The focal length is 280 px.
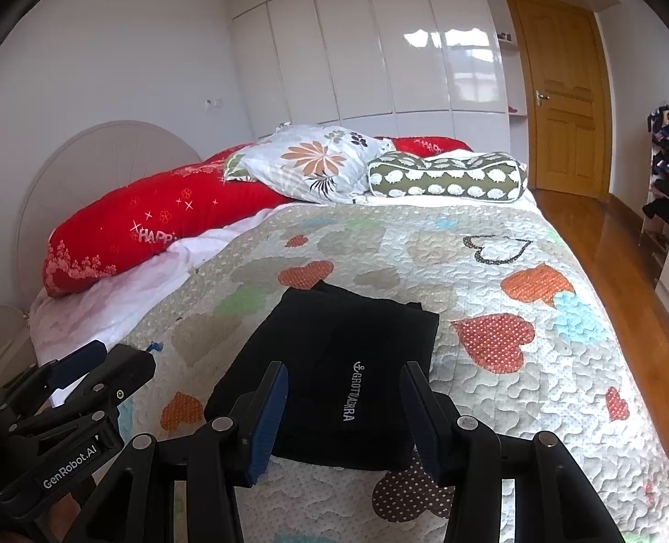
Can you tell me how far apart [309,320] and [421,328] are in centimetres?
11.6

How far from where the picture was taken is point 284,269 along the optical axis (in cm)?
49.5

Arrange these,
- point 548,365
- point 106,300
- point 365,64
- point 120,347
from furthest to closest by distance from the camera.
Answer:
point 365,64, point 106,300, point 120,347, point 548,365

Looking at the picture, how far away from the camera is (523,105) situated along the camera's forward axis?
5.876 feet

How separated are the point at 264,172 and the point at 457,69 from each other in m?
1.75

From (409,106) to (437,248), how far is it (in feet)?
6.04

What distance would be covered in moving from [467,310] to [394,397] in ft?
0.53

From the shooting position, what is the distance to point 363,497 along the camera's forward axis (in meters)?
0.16

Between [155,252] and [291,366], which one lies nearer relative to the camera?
[291,366]

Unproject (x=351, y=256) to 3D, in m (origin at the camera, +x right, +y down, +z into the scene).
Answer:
(0.029, -0.025, 0.488)

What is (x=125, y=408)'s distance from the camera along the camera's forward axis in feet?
0.86

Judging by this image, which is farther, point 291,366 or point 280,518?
point 291,366

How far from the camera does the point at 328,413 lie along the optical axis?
19.5 centimetres

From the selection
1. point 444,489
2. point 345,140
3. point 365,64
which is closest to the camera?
point 444,489

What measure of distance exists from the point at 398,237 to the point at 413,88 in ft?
5.98

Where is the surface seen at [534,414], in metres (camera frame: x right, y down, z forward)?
(0.176, 0.121, 0.178)

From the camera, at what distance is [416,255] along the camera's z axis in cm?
44.9

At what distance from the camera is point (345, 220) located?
59.9 cm

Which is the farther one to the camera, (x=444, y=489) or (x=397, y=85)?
(x=397, y=85)

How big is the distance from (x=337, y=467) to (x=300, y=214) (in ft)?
1.96

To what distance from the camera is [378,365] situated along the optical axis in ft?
0.75

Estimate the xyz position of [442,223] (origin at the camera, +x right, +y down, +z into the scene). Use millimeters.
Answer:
(216, -99, 535)

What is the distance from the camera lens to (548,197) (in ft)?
6.62
